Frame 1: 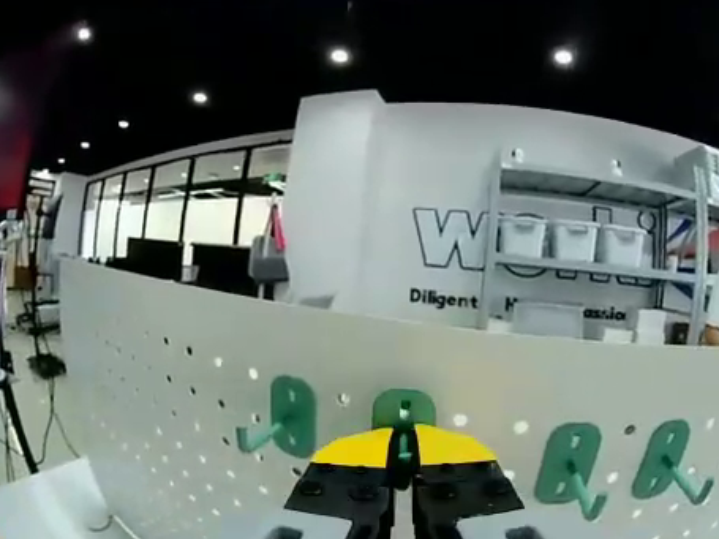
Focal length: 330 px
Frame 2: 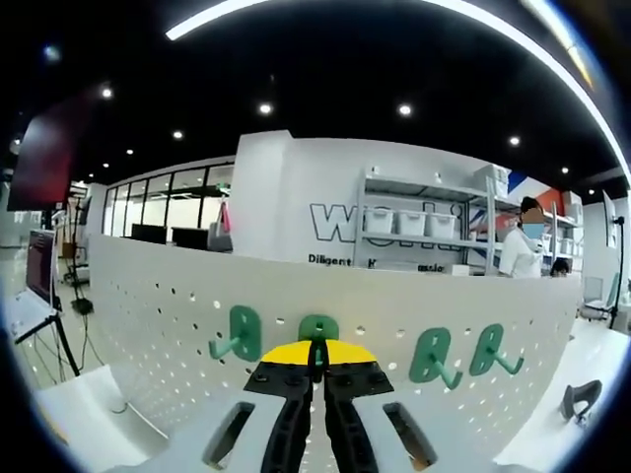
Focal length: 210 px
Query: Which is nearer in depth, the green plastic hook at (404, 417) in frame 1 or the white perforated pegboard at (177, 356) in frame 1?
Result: The green plastic hook
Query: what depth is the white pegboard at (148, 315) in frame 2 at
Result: 154 millimeters
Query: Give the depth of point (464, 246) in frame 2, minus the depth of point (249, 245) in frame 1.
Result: -1421 millimeters
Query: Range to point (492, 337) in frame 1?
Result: 118 millimeters
